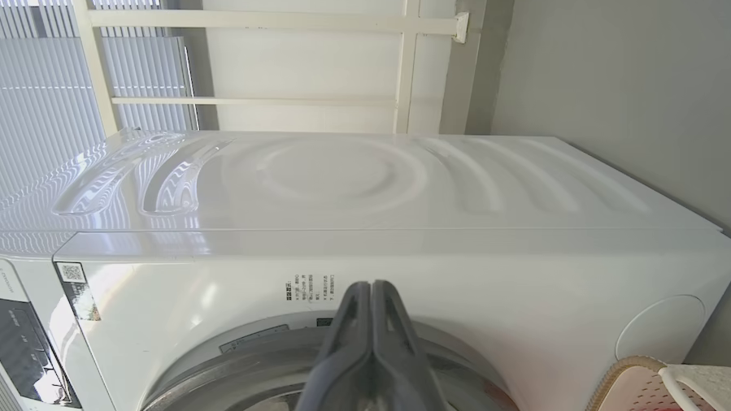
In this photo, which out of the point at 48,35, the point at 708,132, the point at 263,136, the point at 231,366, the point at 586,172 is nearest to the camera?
the point at 231,366

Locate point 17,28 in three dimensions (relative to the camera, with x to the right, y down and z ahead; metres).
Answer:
(-0.892, -0.459, 0.989)

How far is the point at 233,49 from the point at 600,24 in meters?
0.85

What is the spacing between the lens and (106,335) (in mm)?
368

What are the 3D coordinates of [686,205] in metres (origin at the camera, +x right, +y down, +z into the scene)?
(0.395, 0.000, 0.480)

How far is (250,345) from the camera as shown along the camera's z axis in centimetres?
35.3

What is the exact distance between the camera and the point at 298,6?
1045mm

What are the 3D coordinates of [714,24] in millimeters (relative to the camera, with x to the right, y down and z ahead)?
(404, -210, 456)

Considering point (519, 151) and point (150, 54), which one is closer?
point (519, 151)

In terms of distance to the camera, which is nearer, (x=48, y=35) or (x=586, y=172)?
(x=586, y=172)

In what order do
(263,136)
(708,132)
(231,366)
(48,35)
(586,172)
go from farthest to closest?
(48,35) → (263,136) → (586,172) → (708,132) → (231,366)

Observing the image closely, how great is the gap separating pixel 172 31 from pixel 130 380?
0.93 meters

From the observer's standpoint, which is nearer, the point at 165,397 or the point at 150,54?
the point at 165,397

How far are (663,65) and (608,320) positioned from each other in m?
0.37

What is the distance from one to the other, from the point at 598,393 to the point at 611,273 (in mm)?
154

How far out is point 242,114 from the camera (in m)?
1.12

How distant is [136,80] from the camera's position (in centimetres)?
106.4

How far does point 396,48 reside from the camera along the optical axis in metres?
1.08

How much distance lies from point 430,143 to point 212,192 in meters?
0.35

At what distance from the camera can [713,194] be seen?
0.45 metres

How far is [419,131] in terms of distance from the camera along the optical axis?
1200 mm

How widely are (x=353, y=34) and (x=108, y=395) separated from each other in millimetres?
961

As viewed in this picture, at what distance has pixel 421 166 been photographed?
549 millimetres
